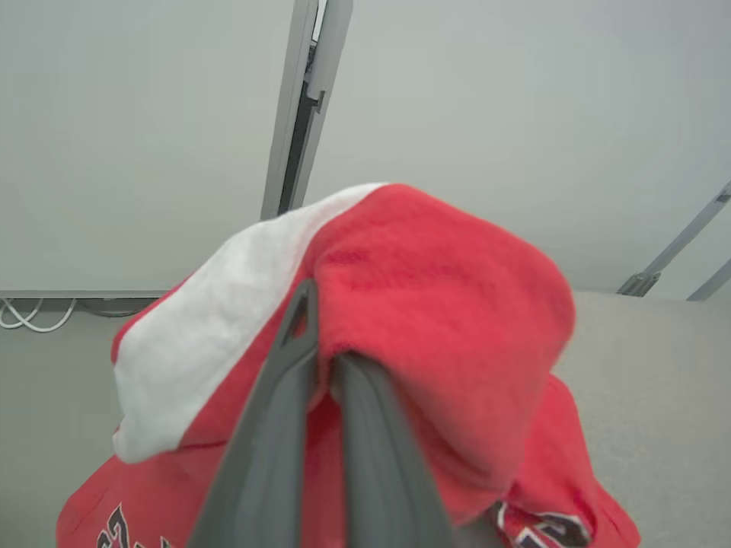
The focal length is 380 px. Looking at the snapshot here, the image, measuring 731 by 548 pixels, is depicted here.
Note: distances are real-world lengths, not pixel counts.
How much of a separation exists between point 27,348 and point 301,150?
1.992ft

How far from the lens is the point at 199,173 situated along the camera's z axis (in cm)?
56.1

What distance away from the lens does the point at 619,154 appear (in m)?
0.793

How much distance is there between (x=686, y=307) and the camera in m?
0.717

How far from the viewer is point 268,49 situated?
1.573 ft

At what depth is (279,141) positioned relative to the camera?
570 mm

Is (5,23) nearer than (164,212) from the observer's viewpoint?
Yes

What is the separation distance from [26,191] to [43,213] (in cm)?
4.1

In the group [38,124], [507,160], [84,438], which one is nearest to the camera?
[38,124]

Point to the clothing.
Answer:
[443,304]

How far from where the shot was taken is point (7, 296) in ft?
1.946

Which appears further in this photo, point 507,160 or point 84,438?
point 507,160

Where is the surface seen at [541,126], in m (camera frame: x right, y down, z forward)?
(0.314, -0.264, 0.692)

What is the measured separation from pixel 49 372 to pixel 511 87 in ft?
3.007

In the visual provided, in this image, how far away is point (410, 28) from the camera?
0.514m

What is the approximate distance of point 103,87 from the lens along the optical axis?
1.449 feet

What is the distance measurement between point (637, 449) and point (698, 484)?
2.53 inches

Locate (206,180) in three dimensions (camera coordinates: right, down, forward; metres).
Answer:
(-0.255, -0.151, 0.574)
